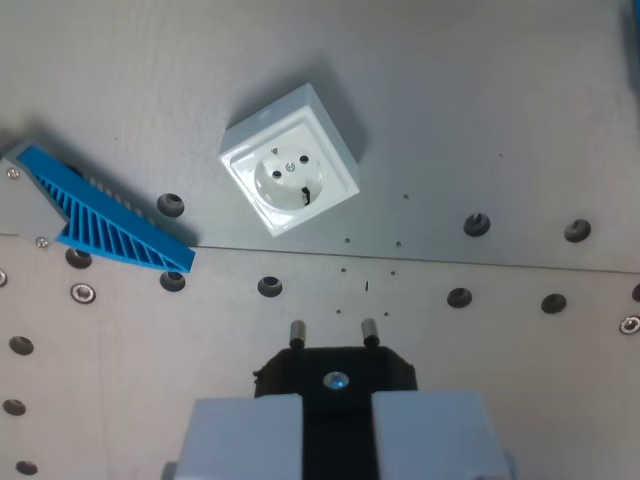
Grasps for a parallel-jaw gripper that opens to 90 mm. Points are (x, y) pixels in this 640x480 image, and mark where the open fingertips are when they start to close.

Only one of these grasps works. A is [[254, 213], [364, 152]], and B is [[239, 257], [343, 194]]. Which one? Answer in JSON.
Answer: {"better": "A", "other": "finger_hits_object"}

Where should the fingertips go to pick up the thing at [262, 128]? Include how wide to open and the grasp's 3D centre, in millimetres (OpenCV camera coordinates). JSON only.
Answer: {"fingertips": [[235, 189], [351, 124]], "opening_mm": 82, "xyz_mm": [-13, -55, 372]}

